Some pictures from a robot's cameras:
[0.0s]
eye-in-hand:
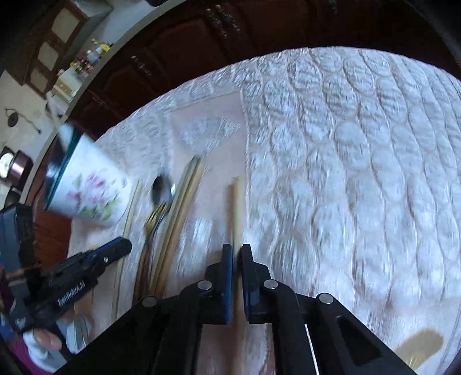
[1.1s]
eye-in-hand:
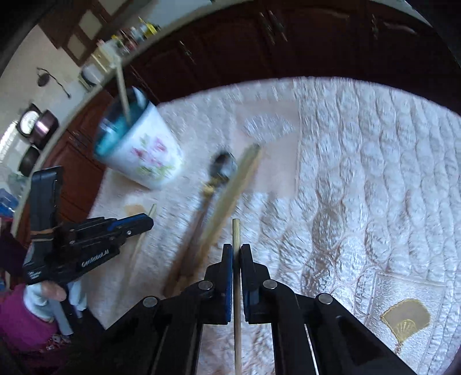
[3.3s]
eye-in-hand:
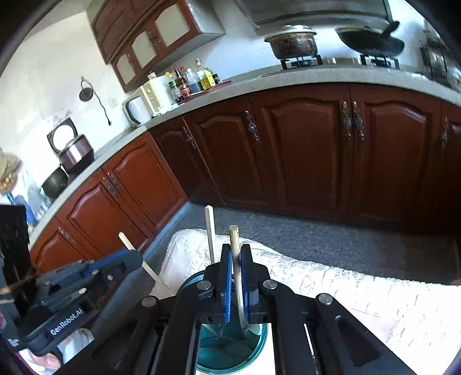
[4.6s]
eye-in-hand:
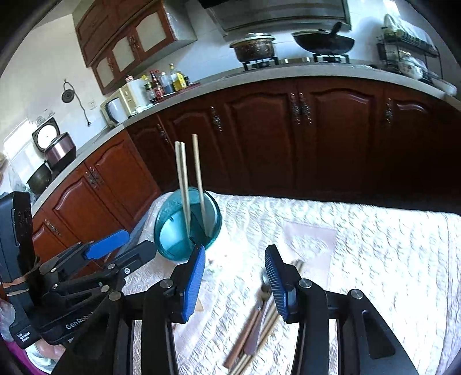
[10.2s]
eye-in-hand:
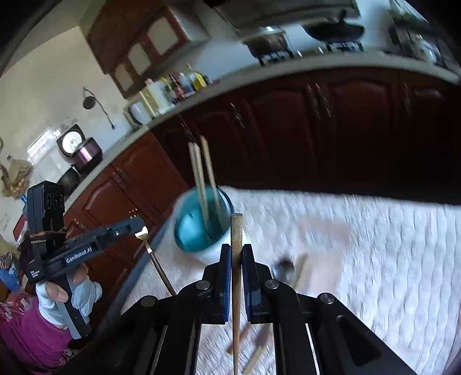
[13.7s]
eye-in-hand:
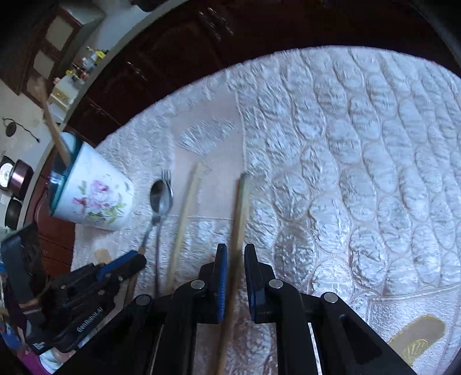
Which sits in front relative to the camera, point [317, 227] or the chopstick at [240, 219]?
Point [317, 227].

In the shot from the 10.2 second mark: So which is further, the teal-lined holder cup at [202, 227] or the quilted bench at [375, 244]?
The teal-lined holder cup.

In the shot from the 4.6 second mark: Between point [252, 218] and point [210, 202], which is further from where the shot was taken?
Point [252, 218].

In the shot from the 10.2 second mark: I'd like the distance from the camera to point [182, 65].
119.7 centimetres.

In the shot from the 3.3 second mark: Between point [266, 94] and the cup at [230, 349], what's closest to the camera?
The cup at [230, 349].

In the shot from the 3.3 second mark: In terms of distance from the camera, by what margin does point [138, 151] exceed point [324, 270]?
81.7 centimetres.

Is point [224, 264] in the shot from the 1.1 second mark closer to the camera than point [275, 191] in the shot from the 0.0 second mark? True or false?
True.

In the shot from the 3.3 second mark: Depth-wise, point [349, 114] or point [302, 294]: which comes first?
Point [302, 294].

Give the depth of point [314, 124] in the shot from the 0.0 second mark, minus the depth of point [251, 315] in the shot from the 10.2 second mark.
6.2 centimetres.

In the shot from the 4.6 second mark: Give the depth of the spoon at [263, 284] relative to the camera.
28.4 centimetres.

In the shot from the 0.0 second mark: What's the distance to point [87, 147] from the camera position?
16.1 centimetres.

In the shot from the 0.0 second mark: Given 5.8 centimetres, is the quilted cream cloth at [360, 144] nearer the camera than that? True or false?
False.

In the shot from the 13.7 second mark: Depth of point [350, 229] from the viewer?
10.5 centimetres.

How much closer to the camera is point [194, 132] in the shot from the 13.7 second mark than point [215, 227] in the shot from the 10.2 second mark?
15.5 centimetres.

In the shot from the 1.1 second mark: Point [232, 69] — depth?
66.4 centimetres.

